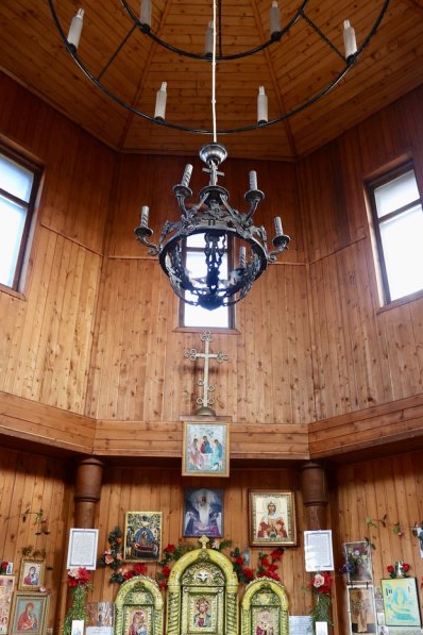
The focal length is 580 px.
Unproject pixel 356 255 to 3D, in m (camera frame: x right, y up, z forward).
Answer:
(1.79, 0.74, 7.28)

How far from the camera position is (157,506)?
6690mm

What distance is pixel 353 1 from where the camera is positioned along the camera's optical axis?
7.21 meters

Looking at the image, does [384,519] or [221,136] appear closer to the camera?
[384,519]

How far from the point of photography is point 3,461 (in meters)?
6.27

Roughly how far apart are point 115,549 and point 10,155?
4891 mm

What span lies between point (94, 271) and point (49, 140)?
5.89 ft

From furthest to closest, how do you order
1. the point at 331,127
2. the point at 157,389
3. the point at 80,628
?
the point at 331,127 → the point at 157,389 → the point at 80,628

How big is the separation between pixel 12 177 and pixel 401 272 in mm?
4839

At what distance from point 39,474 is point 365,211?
199 inches

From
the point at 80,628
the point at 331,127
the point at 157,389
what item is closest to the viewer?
the point at 80,628

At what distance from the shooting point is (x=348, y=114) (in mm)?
8019

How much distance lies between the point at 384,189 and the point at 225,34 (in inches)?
112

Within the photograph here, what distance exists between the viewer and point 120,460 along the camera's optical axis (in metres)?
6.62

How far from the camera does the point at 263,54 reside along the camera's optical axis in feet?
26.0

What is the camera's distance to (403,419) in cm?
588

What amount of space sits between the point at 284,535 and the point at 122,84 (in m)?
6.15

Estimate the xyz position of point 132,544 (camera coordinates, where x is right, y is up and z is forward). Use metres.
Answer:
(-0.90, -2.58, 6.45)

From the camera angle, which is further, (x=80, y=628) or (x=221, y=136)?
(x=221, y=136)

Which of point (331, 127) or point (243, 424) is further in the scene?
point (331, 127)

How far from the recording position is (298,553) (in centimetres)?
648

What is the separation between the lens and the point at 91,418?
6.60m

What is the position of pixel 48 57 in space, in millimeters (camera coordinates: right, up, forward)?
(-2002, 3159, 7500)
